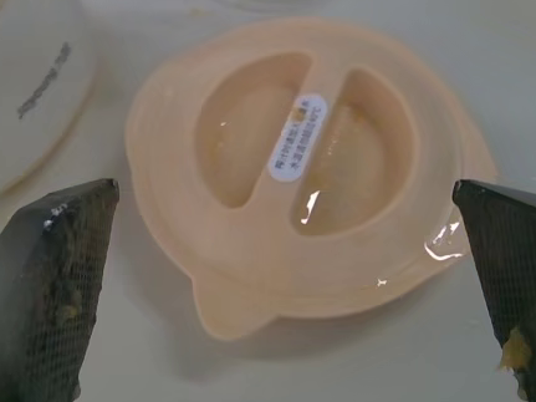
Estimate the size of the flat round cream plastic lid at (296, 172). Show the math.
Real size ≈ 12.7 cm
Opposite edges: (155, 238), (456, 98)
Size in the image = √((456 - 155)² + (238 - 98)²) = 332 px
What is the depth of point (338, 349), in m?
0.16
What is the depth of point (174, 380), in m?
0.16
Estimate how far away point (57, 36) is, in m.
0.20
